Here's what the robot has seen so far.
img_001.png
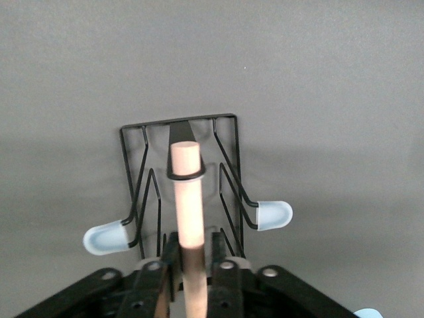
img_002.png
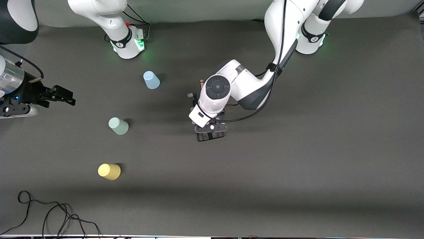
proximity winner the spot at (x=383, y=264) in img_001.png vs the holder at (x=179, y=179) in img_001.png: The holder at (x=179, y=179) in img_001.png
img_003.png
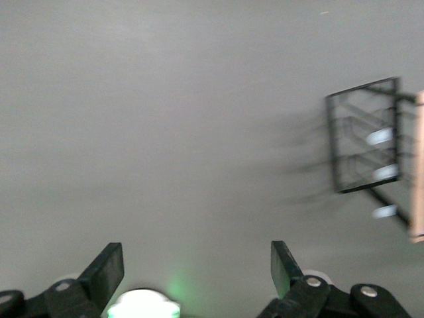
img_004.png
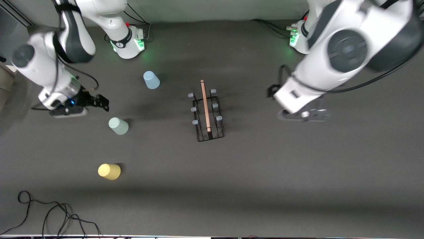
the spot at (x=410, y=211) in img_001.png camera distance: 38 cm
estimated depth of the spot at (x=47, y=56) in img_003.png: 50 cm
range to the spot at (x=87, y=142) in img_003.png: 56 cm
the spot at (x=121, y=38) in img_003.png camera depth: 49 cm
